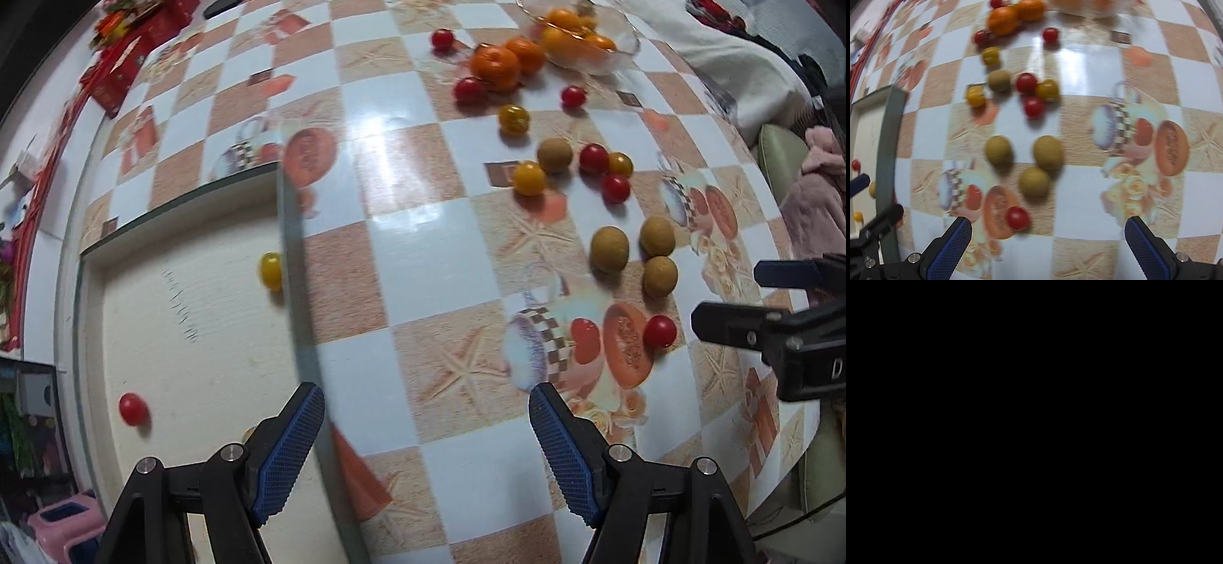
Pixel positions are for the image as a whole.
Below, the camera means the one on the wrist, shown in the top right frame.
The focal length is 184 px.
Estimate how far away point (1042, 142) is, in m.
0.146
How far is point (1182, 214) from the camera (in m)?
0.140
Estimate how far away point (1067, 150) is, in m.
0.163
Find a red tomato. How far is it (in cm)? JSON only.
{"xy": [1018, 218], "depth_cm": 15.0}
